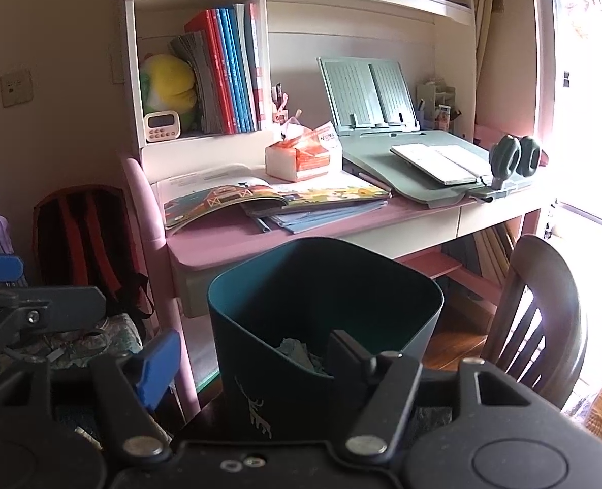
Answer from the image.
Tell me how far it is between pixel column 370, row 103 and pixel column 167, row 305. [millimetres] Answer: 772 millimetres.
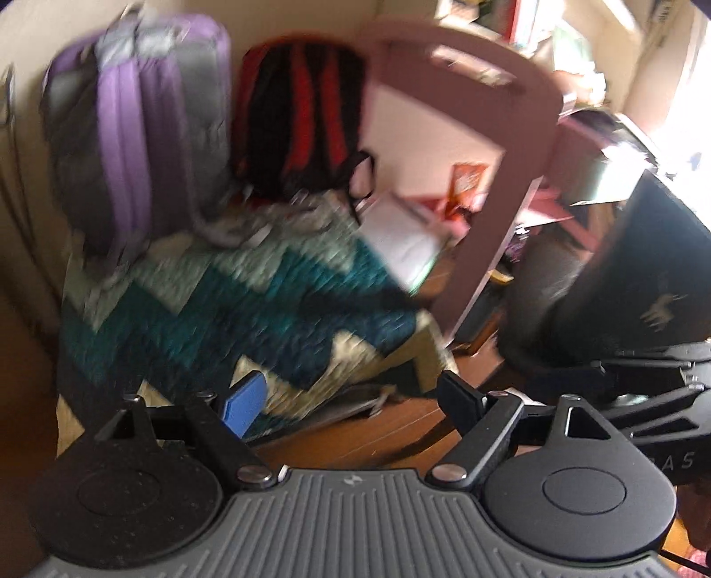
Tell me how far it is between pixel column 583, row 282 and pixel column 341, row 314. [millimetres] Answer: 376 millimetres.
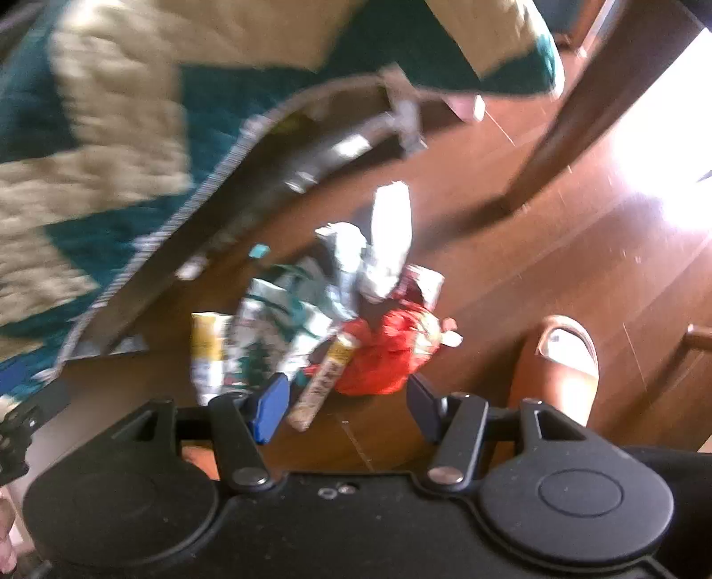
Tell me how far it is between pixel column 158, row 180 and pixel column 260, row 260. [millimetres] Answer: 261 millimetres.
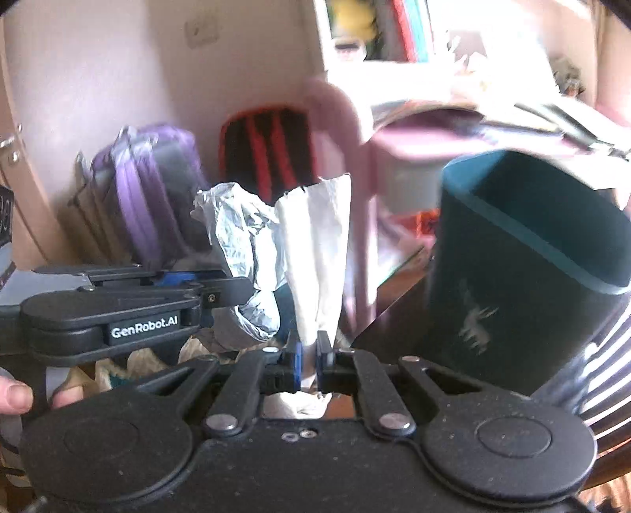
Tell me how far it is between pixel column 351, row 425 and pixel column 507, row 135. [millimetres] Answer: 462 millimetres.
